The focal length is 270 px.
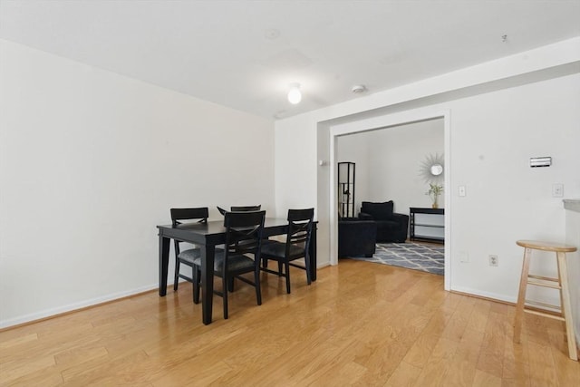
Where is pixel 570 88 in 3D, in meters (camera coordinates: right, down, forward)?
(2.42, -0.91, 2.30)

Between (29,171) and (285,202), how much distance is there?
2968 millimetres

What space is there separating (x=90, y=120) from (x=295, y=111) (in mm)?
2513

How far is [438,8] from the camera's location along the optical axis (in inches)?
69.7

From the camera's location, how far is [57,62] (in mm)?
2396

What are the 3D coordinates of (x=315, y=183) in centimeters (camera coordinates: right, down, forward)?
(38, -15, 390)

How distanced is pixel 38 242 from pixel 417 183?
6667 mm

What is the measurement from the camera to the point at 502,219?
264 cm

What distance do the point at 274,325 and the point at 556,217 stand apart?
8.70 ft

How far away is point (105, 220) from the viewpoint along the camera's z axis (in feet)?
8.73

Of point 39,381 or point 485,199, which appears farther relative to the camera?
point 485,199

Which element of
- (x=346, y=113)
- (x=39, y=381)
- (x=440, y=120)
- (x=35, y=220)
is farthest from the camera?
(x=440, y=120)

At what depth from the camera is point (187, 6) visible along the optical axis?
1.76m

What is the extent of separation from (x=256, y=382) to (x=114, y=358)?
3.27 feet

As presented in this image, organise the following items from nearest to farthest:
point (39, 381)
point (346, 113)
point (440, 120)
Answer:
1. point (39, 381)
2. point (346, 113)
3. point (440, 120)

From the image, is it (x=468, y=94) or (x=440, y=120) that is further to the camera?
(x=440, y=120)

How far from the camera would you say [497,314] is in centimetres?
236

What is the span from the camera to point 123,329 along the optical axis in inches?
84.2

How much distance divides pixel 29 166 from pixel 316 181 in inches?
121

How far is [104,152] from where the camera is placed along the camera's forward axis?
2662mm

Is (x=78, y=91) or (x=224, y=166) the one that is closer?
(x=78, y=91)

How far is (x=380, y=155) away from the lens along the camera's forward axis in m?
7.07

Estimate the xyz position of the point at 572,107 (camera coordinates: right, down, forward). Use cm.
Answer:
(243, -74, 230)
